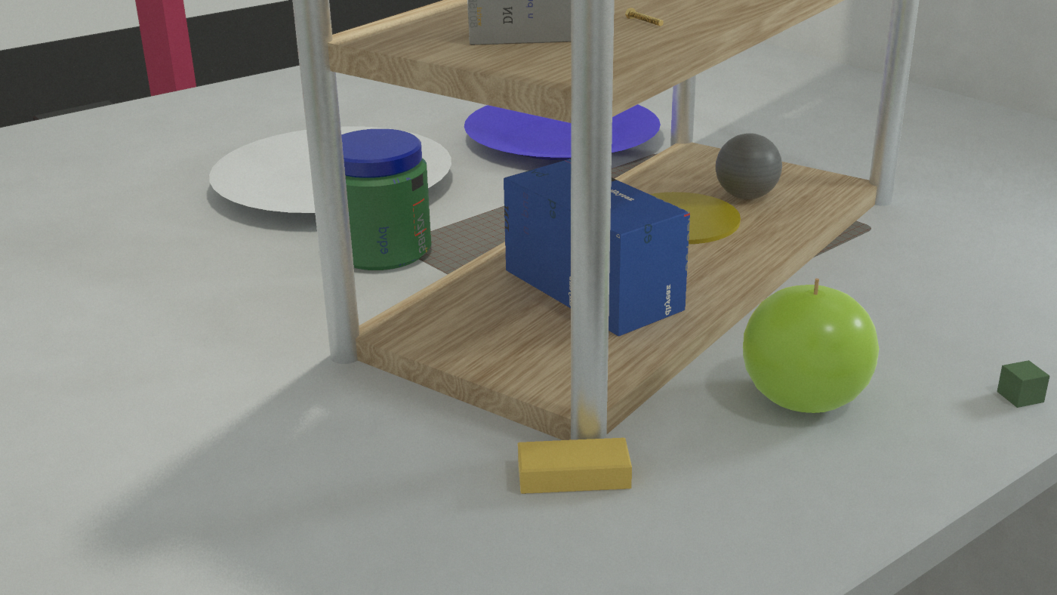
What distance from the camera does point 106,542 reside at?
0.653 meters

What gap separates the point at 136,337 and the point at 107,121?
525 mm

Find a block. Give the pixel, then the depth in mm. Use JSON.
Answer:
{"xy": [574, 465], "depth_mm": 681}

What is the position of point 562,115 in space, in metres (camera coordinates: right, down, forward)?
(0.019, -0.098, 0.639)

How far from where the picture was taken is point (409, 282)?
93.5 cm

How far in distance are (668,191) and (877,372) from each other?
308mm

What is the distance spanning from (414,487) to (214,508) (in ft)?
0.377

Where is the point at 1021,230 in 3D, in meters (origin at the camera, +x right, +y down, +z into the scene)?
(0.419, -0.057, 1.004)

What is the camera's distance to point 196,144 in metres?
1.229

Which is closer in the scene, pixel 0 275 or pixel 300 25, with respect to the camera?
pixel 300 25

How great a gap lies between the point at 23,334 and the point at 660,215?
0.473 meters

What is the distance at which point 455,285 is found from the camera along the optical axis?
0.889 m

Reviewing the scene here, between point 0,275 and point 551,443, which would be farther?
point 0,275

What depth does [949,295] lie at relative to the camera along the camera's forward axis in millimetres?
900

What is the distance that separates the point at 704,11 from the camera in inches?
30.65

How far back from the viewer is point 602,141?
2.047 feet

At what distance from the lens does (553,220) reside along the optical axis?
0.837m

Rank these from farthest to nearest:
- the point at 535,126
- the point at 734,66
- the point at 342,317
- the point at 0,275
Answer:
the point at 734,66 > the point at 535,126 > the point at 0,275 > the point at 342,317
